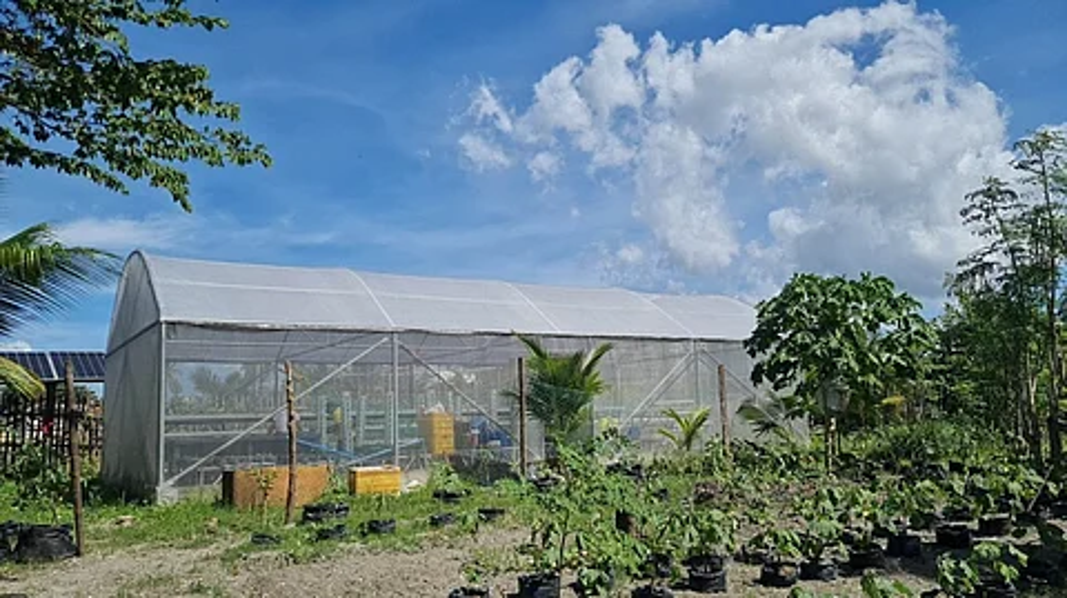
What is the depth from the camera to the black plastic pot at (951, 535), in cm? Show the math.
Opposite edges: (935, 536), (971, 536)
Actual size across the line of sight ≈ 28.8 cm
Apparent size = 971 - 935 = 36 px
Focal length ≈ 860 px
Depth = focal length · actual size / apparent size = 860 · 28.8 / 36 = 688.0 cm
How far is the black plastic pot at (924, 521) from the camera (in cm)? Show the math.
Opposite edges: (909, 521), (943, 521)
Actual size across the line of sight ≈ 26.2 cm
Apparent size = 943 - 909 = 34 px
Depth = focal length · actual size / apparent size = 860 · 26.2 / 34 = 662.7 cm
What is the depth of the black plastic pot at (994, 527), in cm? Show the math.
Opposite edges: (977, 526), (1010, 525)
Actual size across the line of sight ≈ 27.4 cm
Apparent size = √((1010 - 977)² + (526 - 525)²) = 33 px
Depth = focal length · actual size / apparent size = 860 · 27.4 / 33 = 714.1 cm
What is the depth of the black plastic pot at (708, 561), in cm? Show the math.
Opposite edges: (685, 561), (726, 563)
Actual size across the line of sight ≈ 26.8 cm
Apparent size = √((726 - 685)² + (563 - 561)²) = 41 px
Depth = focal length · actual size / apparent size = 860 · 26.8 / 41 = 562.1 cm
